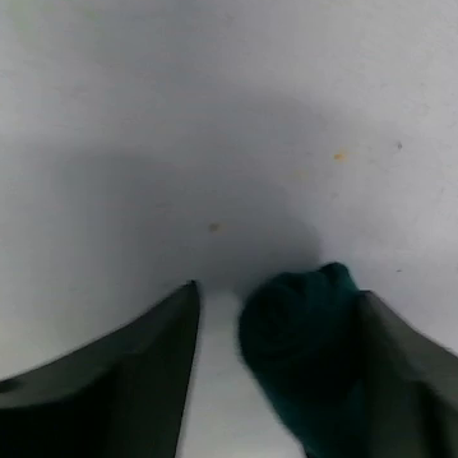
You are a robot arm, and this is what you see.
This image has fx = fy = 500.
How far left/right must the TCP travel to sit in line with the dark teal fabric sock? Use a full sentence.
The left-right offset of the dark teal fabric sock with respect to the end effector is 0.3 in right.
